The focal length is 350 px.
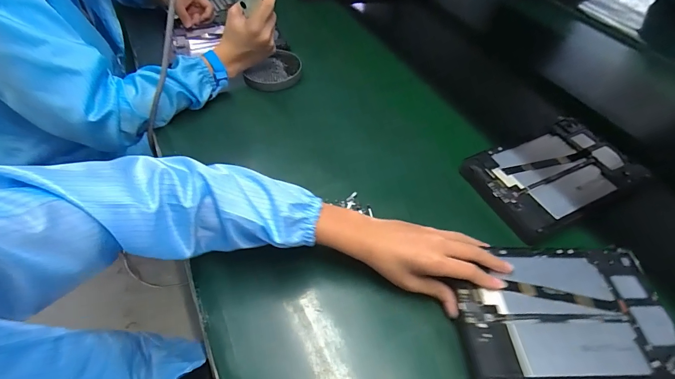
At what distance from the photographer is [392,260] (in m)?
0.390

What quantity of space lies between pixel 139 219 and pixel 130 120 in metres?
0.308

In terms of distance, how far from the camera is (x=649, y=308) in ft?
1.304

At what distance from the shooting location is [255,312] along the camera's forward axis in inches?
16.19

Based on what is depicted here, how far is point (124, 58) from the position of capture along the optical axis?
2.496 feet

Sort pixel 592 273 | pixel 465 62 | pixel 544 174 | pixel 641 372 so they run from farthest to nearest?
1. pixel 465 62
2. pixel 544 174
3. pixel 592 273
4. pixel 641 372

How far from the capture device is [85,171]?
1.053ft

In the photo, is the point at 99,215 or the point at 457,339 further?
the point at 457,339

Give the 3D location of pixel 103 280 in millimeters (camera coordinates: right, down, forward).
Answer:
(-803, 313, 1217)

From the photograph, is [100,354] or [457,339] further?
[457,339]

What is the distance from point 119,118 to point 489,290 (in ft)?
1.881

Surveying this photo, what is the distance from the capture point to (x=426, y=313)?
408mm

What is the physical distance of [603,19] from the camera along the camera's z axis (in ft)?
3.089

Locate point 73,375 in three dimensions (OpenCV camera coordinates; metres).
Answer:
(-0.210, 0.148, 0.282)

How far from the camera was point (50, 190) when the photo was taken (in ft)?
0.938

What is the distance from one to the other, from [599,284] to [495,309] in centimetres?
14.4

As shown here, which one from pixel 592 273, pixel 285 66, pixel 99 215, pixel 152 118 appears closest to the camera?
pixel 99 215

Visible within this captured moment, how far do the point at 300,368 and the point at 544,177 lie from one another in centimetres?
43.2

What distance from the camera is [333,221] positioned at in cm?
39.9

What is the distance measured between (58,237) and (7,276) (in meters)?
0.039

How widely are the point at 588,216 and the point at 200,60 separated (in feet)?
2.136

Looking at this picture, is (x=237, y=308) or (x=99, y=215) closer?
(x=99, y=215)

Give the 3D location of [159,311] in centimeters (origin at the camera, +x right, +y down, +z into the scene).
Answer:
(-61.3, 41.9, 121.8)
